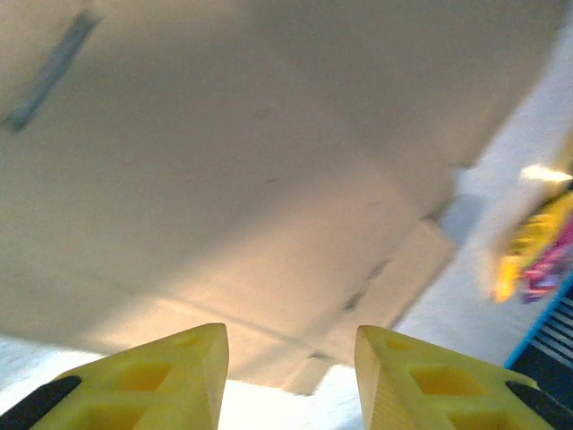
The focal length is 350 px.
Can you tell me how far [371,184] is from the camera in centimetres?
27.9

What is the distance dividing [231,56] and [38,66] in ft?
0.289

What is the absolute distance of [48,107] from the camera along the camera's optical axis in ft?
0.503

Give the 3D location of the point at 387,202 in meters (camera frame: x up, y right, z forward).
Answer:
(0.011, 0.086, 0.298)

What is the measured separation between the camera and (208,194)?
21.0cm

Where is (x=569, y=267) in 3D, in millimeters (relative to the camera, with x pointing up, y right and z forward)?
(-76, 409, 497)

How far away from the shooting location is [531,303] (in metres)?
0.605

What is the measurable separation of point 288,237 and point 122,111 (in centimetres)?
13.7

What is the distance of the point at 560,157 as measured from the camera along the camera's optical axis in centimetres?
44.2

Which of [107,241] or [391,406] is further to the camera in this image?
[107,241]

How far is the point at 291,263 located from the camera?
0.267 m

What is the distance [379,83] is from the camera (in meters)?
0.245

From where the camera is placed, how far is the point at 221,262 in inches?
9.19

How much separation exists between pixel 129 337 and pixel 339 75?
0.704ft

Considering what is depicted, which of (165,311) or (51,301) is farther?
(165,311)

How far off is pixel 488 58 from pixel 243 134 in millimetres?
234

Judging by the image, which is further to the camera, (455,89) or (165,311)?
(455,89)
